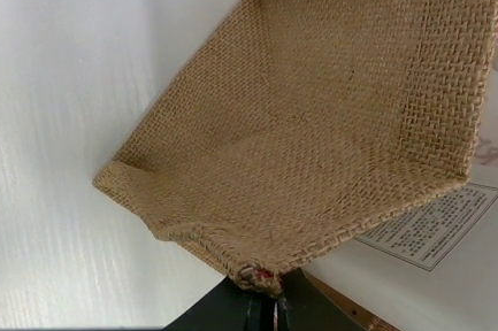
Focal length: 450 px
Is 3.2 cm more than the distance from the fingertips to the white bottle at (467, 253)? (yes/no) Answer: No.
